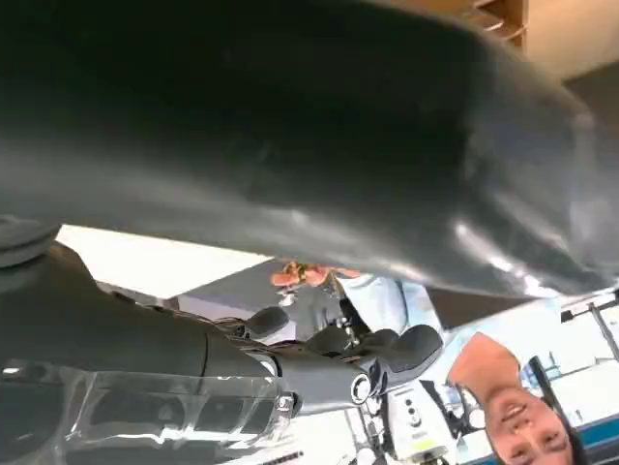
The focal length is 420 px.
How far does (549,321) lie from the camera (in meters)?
0.852

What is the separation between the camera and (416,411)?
1.975 metres

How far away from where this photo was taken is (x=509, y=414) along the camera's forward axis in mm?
797

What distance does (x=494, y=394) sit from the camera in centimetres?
82.8

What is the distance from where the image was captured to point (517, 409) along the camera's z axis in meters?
0.795

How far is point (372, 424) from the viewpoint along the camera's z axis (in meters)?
2.034
